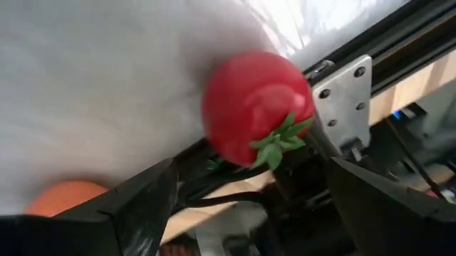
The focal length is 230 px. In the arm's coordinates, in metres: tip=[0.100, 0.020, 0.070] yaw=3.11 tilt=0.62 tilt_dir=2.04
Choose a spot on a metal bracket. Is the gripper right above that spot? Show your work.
Metal bracket: pixel (342, 96)
Spot straight below the gripper: (228, 117)
Error right in the picture ≈ 0.117 m
Error up in the picture ≈ -0.045 m, after correcting for the viewing angle (in raw pixels, the point is above the landing spot)
Picture right, in the arm's axes = (cos(yaw), sin(yaw)) = (cos(3.11), sin(3.11)) = (-1.000, 0.032)
Picture up, in the arm's axes = (-sin(yaw), cos(yaw)) = (-0.032, -1.000)
Move = error right × picture right + error up × picture up = 0.117 × (-1.000, 0.032) + (-0.045) × (-0.032, -1.000) = (-0.116, 0.049) m
Target = tip + move = (0.100, 0.020) + (-0.116, 0.049) = (-0.016, 0.069) m
Distance to move = √((-0.116)² + 0.049²) = 0.126 m
Lined up (within 0.02 m)? 0.126 ≥ 0.02, so no
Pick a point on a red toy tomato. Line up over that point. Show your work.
Red toy tomato: pixel (254, 107)
Spot straight below the gripper: (228, 117)
Error right in the picture ≈ 0.013 m
Error up in the picture ≈ 0.009 m
Picture right, in the arm's axes = (cos(yaw), sin(yaw)) = (cos(3.11), sin(3.11)) = (-1.000, 0.032)
Picture up, in the arm's axes = (-sin(yaw), cos(yaw)) = (-0.032, -1.000)
Move = error right × picture right + error up × picture up = 0.013 × (-1.000, 0.032) + 0.009 × (-0.032, -1.000) = (-0.013, -0.009) m
Target = tip + move = (0.100, 0.020) + (-0.013, -0.009) = (0.087, 0.011) m
Distance to move = √((-0.013)² + (-0.009)²) = 0.016 m
Already lined up (within 0.02 m)? 0.016 < 0.02, so yes
